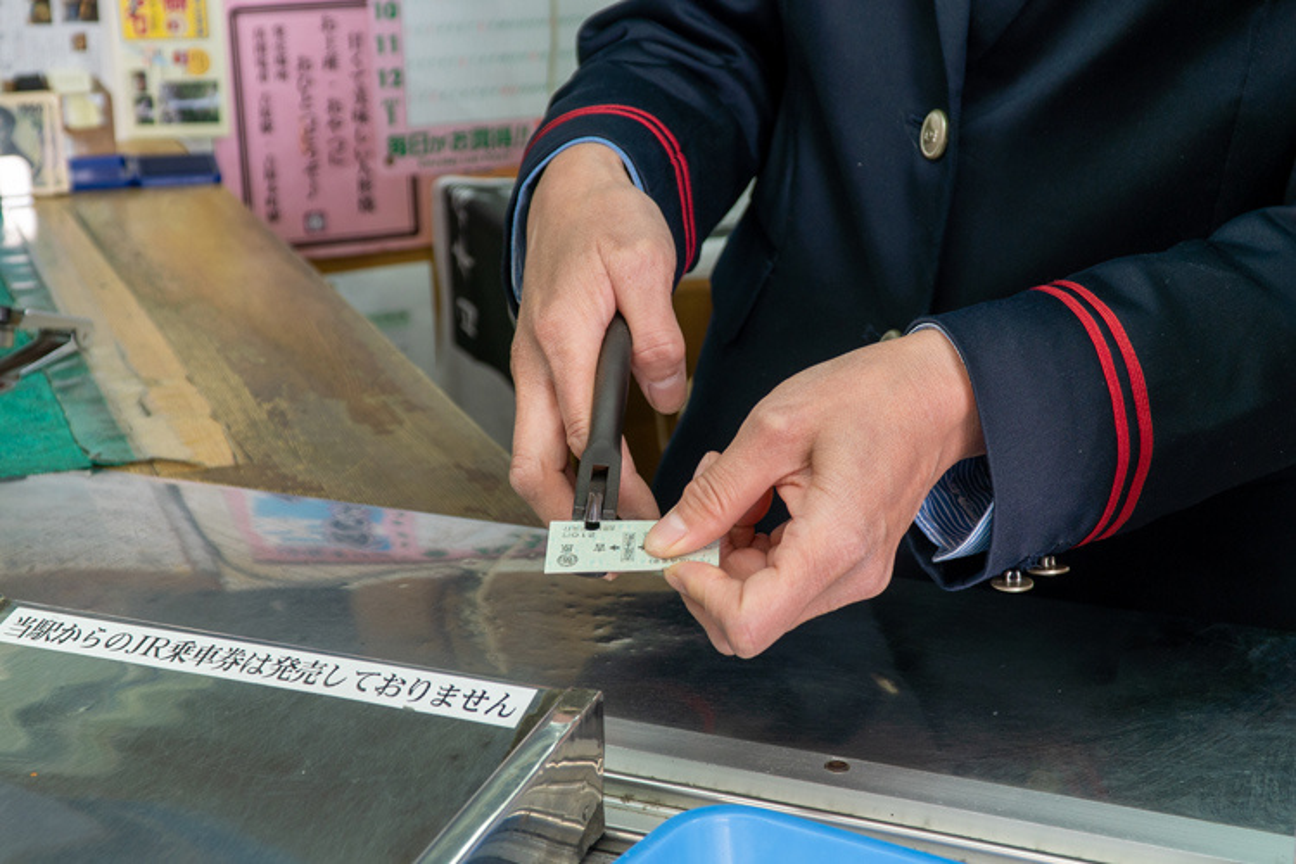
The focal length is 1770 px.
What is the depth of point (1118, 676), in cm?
62.1
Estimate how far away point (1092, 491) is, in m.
0.581
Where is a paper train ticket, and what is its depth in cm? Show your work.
Position in the image: (610, 548)
Edges: (548, 548), (719, 553)
Apparent size = √((719 - 548)² + (553 - 548)²) = 171 px
Physical size ≈ 5.6 cm
Distance from the camera = focal length · physical size / apparent size = 1770 · 5.6 / 171 = 58.0 cm
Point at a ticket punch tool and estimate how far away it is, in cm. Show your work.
Position in the image: (603, 482)
Edges: (600, 576), (617, 313)
Apparent size = √((617 - 600)² + (576 - 313)²) = 264 px
Physical size ≈ 8.8 cm
Distance from the camera = focal length · physical size / apparent size = 1770 · 8.8 / 264 = 59.0 cm
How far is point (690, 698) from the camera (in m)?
0.599
